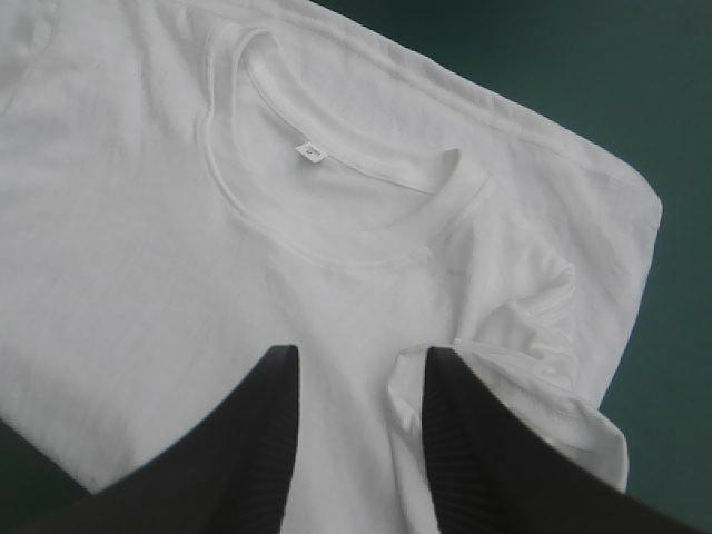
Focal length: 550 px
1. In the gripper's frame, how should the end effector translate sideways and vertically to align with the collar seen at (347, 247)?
It's 0.006 m left and 0.042 m down in the gripper's frame.
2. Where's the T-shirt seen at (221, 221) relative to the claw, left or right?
I'm going with left.
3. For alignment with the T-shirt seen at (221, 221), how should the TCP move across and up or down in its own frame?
You'd move 0.080 m left and 0.031 m down.
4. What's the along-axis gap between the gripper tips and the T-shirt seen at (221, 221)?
Approximately 0.204 m.
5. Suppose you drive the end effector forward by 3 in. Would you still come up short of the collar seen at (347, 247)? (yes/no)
Yes.
